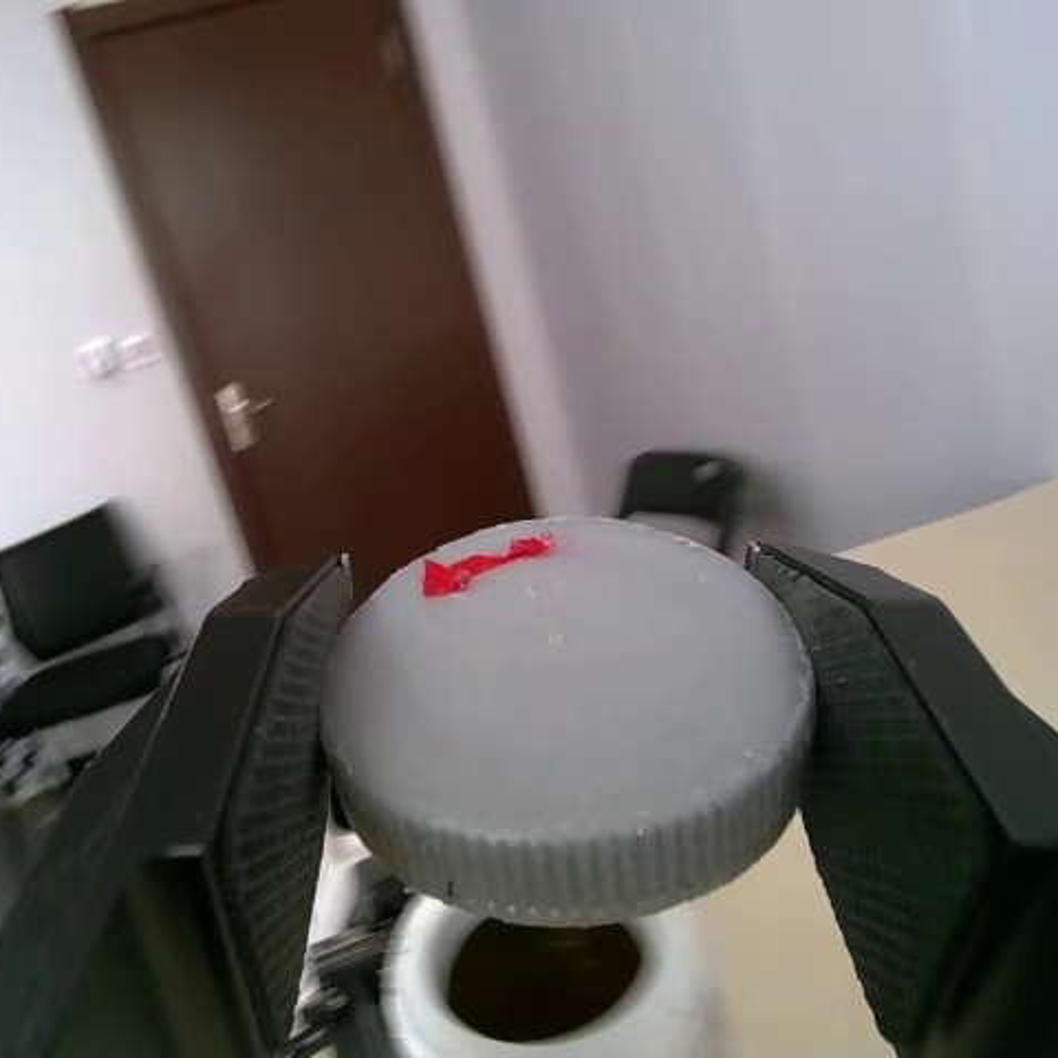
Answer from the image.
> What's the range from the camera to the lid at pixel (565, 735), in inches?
~3 inches
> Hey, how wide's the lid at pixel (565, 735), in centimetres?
~5 centimetres
